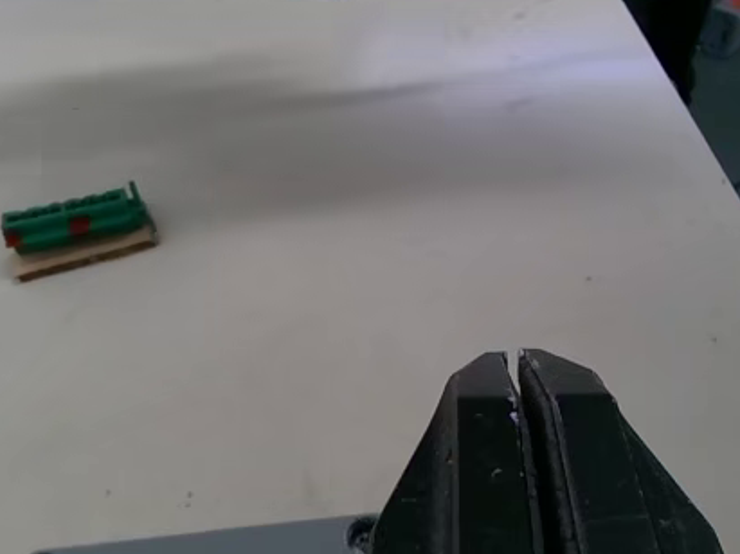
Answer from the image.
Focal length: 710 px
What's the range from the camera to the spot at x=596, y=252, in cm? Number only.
25.3
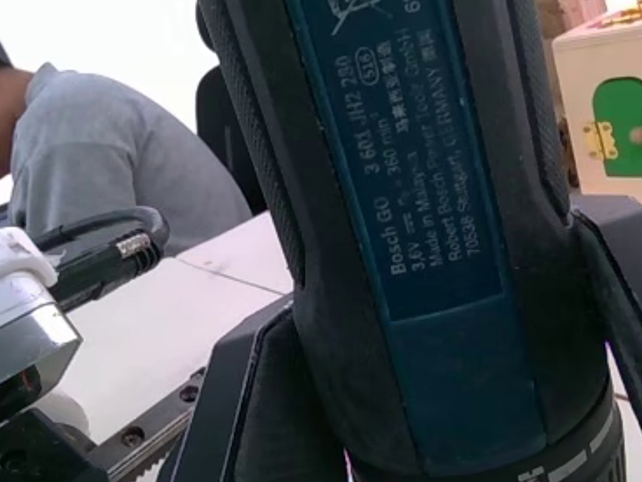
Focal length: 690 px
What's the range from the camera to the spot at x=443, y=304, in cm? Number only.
7.2
